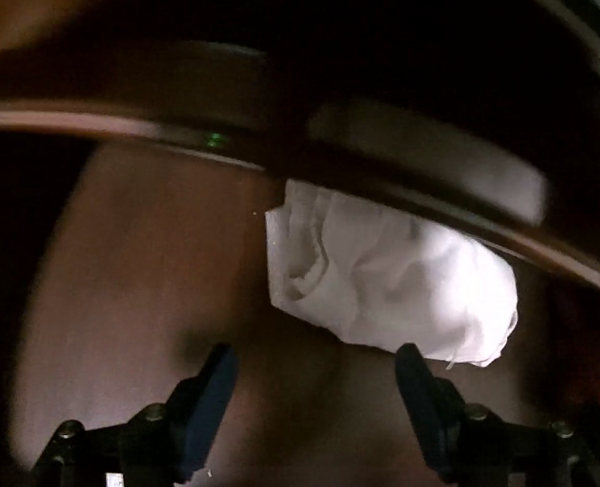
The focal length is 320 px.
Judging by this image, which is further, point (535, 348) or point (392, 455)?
point (535, 348)

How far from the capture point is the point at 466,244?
0.533 feet

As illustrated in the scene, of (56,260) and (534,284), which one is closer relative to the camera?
(56,260)

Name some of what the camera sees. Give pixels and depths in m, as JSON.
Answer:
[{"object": "open drawer", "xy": [144, 253], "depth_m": 0.157}, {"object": "underwear", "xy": [392, 279], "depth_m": 0.149}]

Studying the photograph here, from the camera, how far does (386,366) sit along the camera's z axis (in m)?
0.159

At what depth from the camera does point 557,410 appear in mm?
159

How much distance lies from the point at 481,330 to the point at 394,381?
0.185ft

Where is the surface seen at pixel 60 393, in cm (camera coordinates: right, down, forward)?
(-13.1, 7.6, 12.0)

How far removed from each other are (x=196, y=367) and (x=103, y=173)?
130 millimetres

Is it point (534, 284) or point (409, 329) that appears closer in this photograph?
point (409, 329)

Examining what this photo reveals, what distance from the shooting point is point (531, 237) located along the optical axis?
71 mm

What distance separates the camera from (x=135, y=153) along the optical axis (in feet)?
0.577

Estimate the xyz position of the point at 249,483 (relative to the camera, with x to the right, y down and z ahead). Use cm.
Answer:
(-2.8, 12.1, 12.5)

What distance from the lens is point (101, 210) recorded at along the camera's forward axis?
16.0cm

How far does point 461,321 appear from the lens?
0.489ft

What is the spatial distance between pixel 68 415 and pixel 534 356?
30.4 centimetres

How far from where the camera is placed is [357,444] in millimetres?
141

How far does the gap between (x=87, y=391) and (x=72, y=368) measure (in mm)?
15
